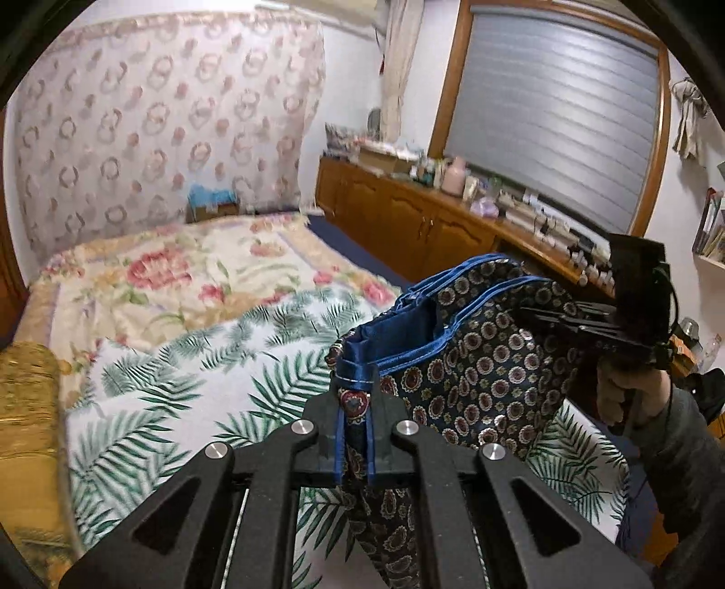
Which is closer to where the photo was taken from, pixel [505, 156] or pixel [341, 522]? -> pixel [341, 522]
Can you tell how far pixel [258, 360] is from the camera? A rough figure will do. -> 28 centimeters
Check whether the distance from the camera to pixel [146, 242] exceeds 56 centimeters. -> yes
